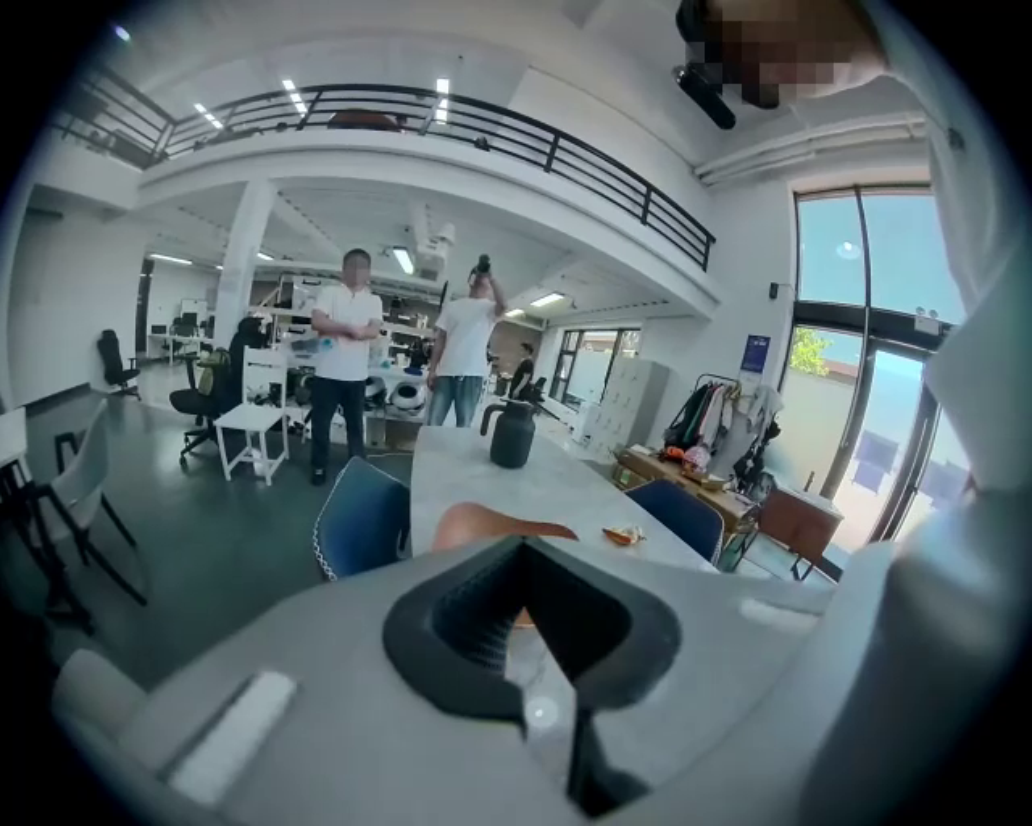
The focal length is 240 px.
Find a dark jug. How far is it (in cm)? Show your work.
Position in the image: (513, 431)
Edges: (500, 464), (513, 401)
Size in pixels = sqrt((513 - 500)^2 + (464 - 401)^2) = 64 px
Real size ≈ 21.0 cm
Distance = focal length * real size / size in pixels = 240 * 21.0 / 64 = 78.8 cm
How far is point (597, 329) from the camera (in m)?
5.199
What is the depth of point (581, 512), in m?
0.634
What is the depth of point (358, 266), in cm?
123.1
